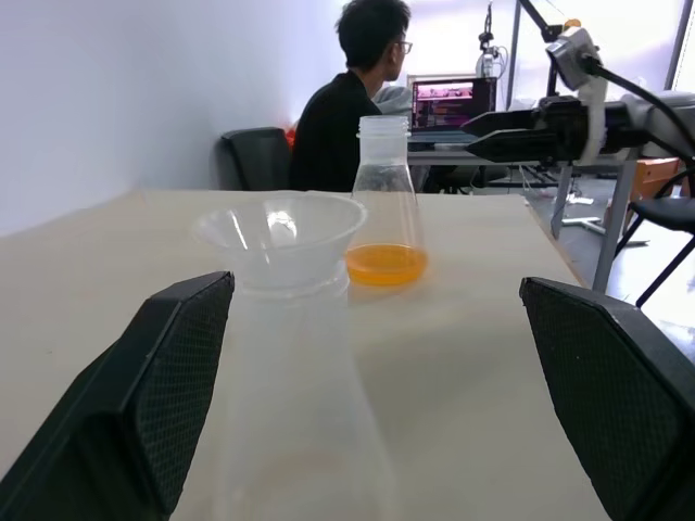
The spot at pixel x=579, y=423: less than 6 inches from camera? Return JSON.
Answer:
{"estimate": true}
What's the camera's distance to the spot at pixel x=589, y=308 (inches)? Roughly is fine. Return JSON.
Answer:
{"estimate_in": 3}
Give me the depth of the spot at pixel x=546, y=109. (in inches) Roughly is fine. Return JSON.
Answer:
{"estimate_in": 14}
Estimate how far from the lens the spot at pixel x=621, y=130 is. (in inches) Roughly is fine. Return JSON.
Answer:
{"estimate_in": 15}
